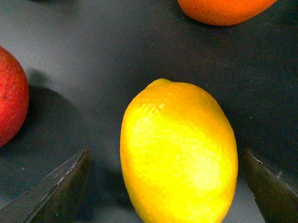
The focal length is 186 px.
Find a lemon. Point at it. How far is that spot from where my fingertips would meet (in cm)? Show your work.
Where the fingertips would meet: at (163, 155), depth ≈ 10.0 cm
Lemon: at (179, 151), depth ≈ 8.1 cm
Ahead = object depth - fingertip depth = 8.1 - 10.0 = -1.9 cm
Right of the fingertips ≈ 0.5 cm
Down from the fingertips ≈ -0.6 cm
Distance = √(ahead² + right² + down²) = √((-1.9)² + 0.5² + (-0.6)²) = 2.1 cm
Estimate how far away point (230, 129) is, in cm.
9.5
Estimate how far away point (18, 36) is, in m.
0.167
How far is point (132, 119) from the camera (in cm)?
9.3
